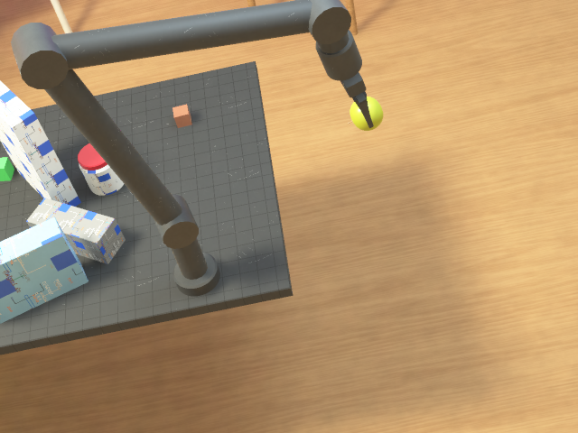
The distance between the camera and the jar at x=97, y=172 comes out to 2.05 m.
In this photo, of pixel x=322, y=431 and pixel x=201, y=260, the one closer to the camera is pixel x=201, y=260.
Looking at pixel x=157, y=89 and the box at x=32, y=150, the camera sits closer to the box at x=32, y=150.
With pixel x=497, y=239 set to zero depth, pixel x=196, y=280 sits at -0.81 m.
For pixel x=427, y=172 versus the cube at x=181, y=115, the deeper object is pixel x=427, y=172.
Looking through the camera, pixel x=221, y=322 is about 2.65 m away.
